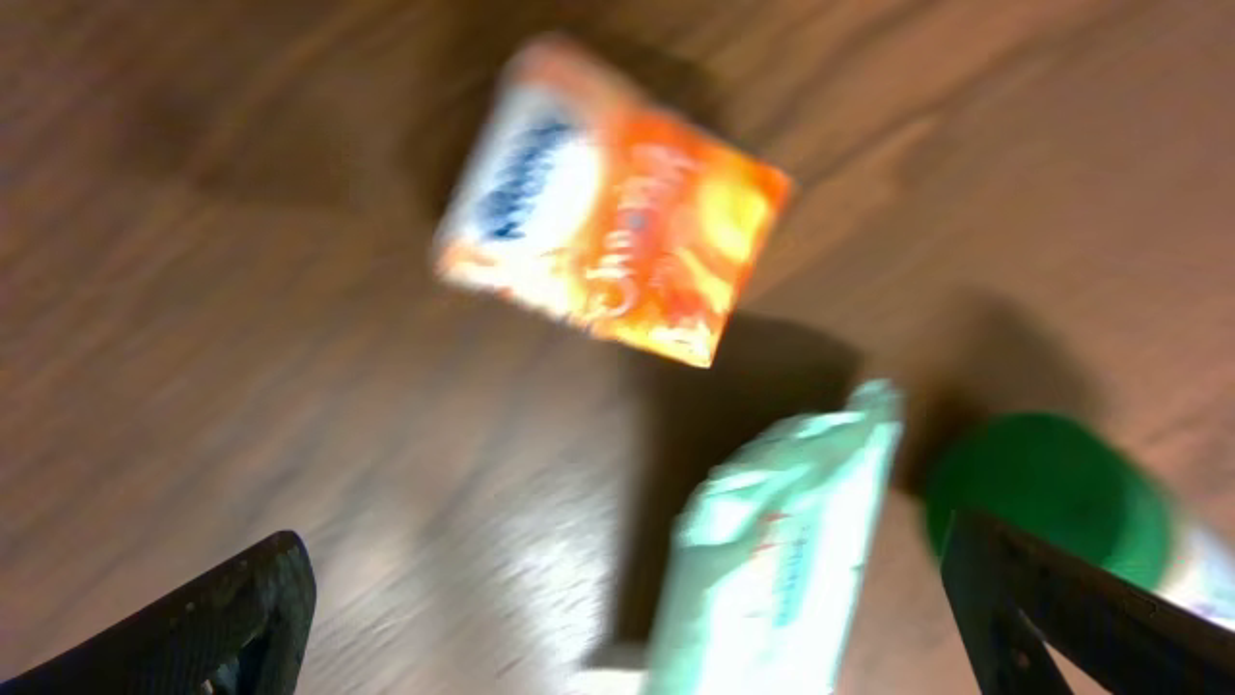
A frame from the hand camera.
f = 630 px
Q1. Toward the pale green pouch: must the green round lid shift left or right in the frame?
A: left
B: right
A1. A

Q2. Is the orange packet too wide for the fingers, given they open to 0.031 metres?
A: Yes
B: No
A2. A

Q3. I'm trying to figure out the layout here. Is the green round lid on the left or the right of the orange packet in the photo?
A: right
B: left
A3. A

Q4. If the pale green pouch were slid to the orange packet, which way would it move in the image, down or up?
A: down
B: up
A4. B

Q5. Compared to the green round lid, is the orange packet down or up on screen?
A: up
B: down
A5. A

